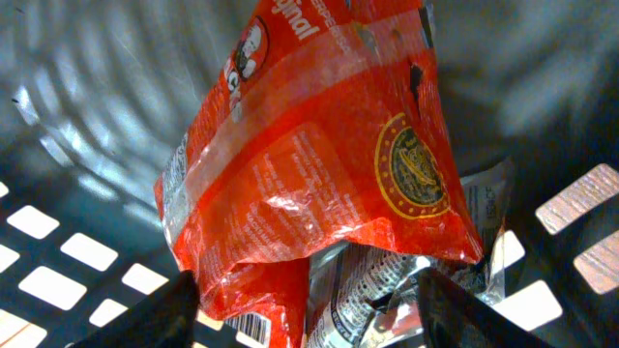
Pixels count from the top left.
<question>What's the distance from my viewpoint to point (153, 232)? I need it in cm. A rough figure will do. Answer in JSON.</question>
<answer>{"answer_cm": 18}</answer>
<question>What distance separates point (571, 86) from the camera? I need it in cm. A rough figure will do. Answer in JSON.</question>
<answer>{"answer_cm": 10}</answer>
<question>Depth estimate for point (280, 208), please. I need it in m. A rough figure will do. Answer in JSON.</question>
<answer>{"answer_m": 0.08}</answer>
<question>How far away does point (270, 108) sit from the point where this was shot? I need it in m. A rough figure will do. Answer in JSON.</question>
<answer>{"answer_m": 0.08}</answer>
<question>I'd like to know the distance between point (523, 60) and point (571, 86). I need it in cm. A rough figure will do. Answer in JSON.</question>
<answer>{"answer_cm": 2}</answer>
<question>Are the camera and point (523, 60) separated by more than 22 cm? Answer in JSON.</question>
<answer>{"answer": false}</answer>
